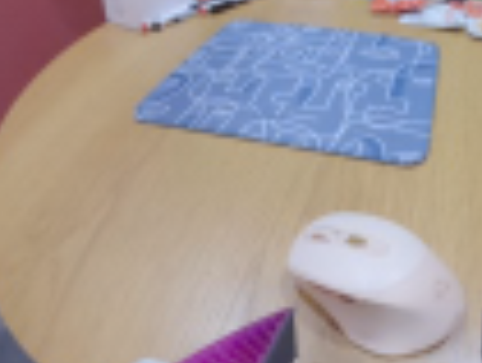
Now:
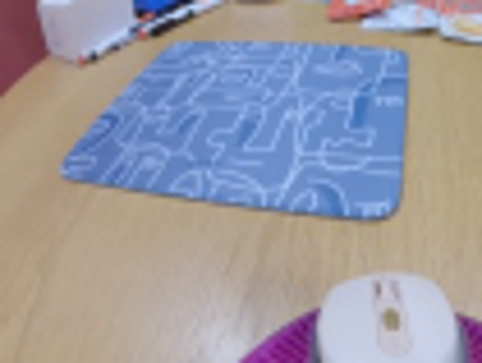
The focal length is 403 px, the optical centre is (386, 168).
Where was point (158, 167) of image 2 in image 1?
[227, 116]
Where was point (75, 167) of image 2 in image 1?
[149, 112]
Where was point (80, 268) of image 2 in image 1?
[155, 188]
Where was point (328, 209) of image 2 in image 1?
[371, 154]
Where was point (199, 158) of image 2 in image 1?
[264, 111]
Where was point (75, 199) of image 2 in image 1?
[149, 137]
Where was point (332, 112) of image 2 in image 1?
[375, 86]
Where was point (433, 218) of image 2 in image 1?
[453, 168]
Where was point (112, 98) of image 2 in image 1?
[179, 61]
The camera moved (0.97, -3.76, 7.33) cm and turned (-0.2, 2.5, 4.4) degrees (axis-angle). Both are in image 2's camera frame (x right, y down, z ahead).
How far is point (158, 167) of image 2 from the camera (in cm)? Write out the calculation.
In image 1: (227, 116)
Lens distortion: too large to triangulate
Estimated depth ≈ 28.0 cm
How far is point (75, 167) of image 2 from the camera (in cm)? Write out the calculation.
In image 1: (149, 112)
Lens distortion: too large to triangulate
Estimated depth ≈ 27.1 cm
